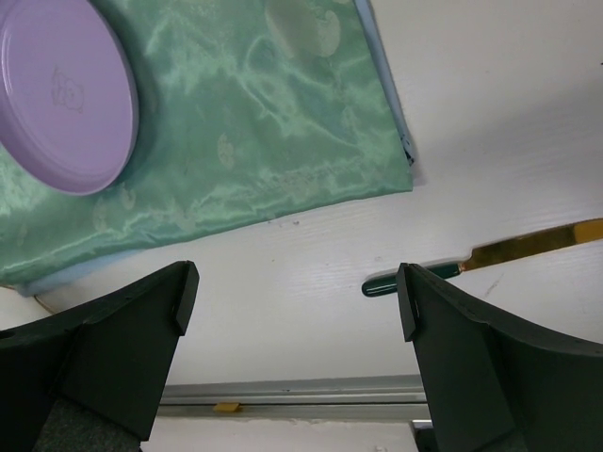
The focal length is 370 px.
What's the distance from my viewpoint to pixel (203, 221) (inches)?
13.5 inches

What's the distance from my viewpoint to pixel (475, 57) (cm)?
24.1 centimetres

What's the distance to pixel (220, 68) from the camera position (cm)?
29.8 centimetres

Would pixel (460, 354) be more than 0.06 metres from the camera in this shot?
yes

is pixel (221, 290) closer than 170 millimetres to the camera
no

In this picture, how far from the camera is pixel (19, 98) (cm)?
38.1 centimetres

